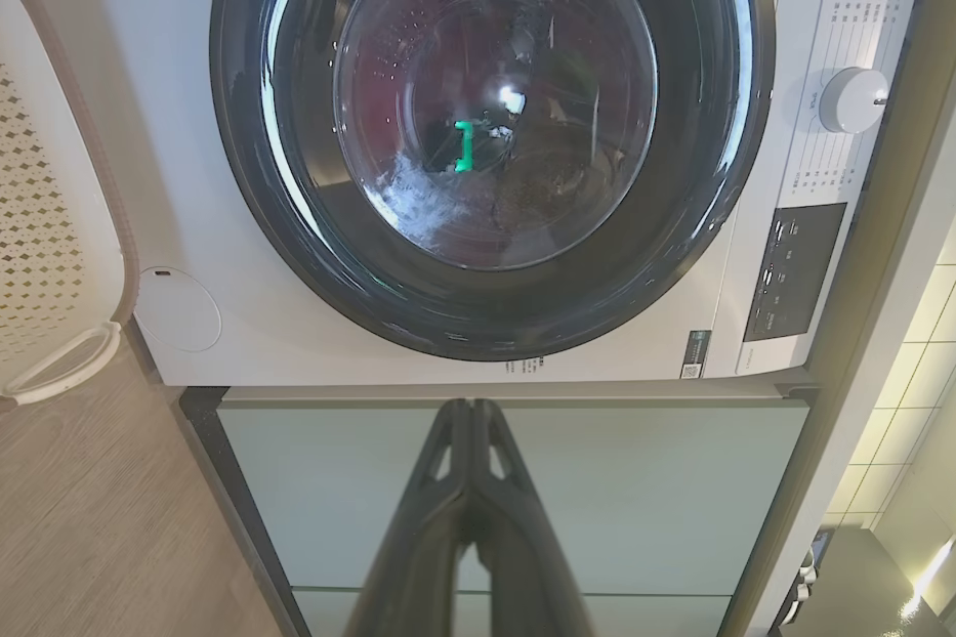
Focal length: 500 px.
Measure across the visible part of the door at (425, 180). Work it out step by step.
Real span ≈ 48.2 cm
Opposite edges: (236, 180), (746, 180)
Span in the image = 746 - 236 = 510 px
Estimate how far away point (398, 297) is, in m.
0.527
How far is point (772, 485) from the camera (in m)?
0.698
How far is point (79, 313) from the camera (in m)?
0.431
